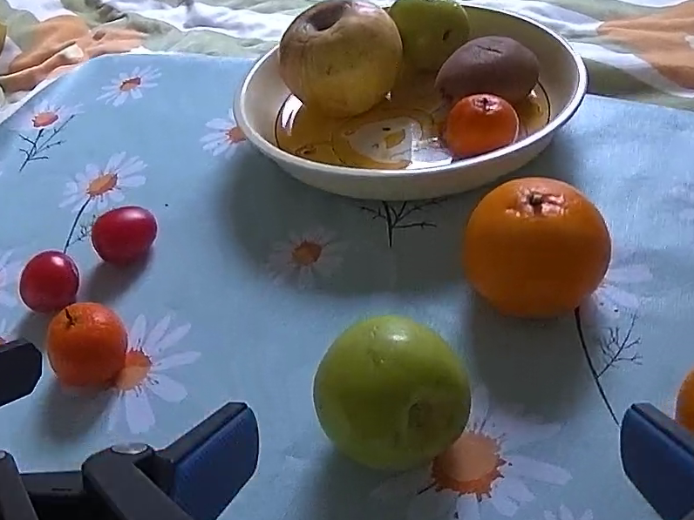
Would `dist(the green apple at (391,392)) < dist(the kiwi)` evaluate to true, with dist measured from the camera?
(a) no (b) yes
(b)
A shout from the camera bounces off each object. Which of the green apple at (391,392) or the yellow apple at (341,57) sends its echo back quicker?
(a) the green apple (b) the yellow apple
(a)
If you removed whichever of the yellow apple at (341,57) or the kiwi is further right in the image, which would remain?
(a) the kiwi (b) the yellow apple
(b)
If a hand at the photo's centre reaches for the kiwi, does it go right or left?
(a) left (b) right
(b)
